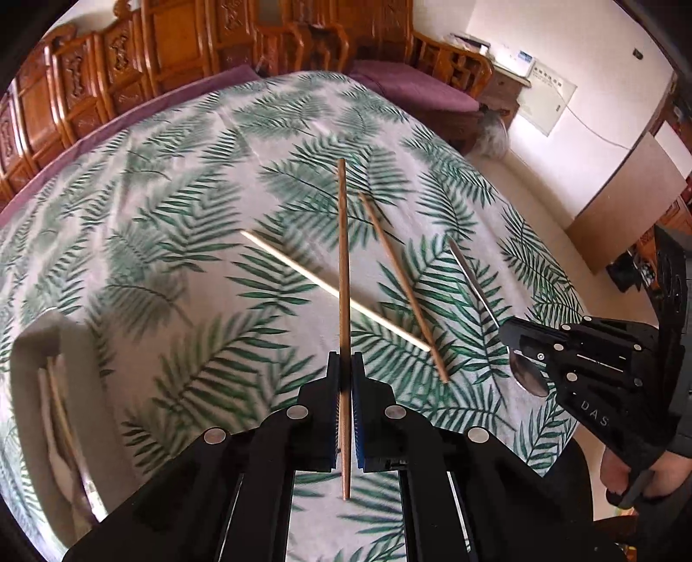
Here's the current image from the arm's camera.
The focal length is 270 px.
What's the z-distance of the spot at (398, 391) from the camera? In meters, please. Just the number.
0.19
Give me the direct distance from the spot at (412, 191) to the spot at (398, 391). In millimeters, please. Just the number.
224
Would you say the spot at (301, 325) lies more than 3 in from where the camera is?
Yes
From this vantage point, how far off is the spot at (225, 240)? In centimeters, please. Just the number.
23
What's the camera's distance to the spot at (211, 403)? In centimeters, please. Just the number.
17
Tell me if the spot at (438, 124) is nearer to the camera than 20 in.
No
